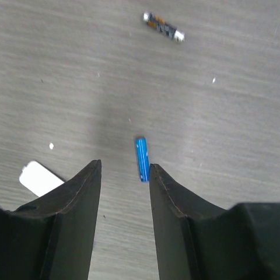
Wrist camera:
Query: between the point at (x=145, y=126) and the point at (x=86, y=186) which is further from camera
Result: point at (x=145, y=126)
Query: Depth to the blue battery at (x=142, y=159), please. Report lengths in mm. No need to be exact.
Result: 221
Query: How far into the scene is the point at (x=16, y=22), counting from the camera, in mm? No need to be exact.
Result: 207
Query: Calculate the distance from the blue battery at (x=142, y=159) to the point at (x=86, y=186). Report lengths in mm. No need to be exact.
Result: 124
